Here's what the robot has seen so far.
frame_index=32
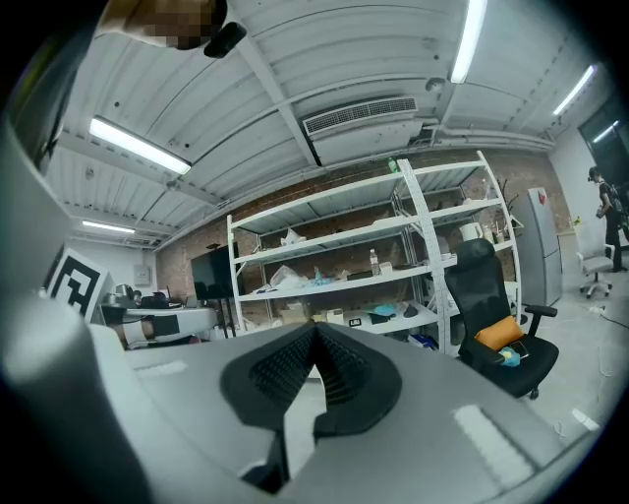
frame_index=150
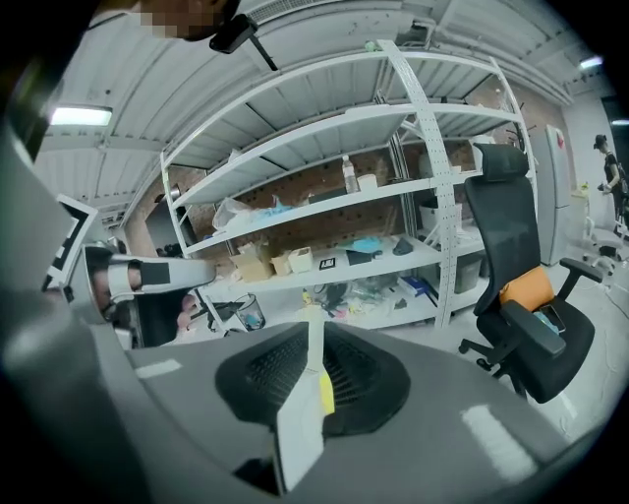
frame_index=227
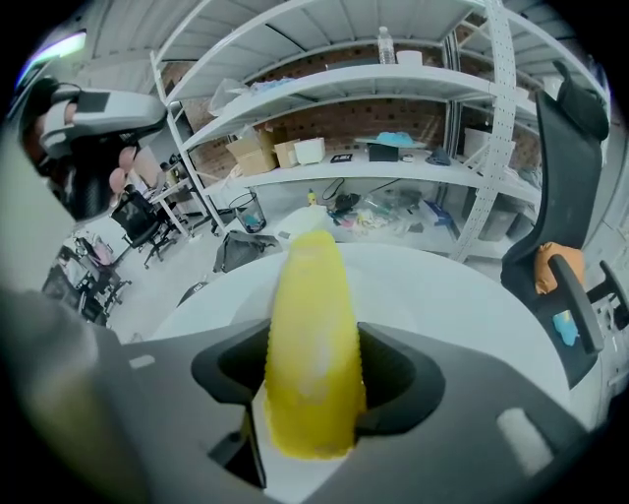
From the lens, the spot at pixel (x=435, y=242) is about 0.72m away.
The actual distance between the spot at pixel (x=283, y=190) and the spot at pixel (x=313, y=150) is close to 0.85m.
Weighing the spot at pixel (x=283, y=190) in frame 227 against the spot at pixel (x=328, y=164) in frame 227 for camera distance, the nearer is the spot at pixel (x=328, y=164) in frame 227.
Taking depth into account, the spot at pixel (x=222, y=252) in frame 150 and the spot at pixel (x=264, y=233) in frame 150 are 0.71m apart.
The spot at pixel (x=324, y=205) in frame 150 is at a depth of 0.74m.
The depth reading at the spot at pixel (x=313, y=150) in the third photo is 0.69m.
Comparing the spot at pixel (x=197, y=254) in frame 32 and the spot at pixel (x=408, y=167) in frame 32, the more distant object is the spot at pixel (x=197, y=254) in frame 32.
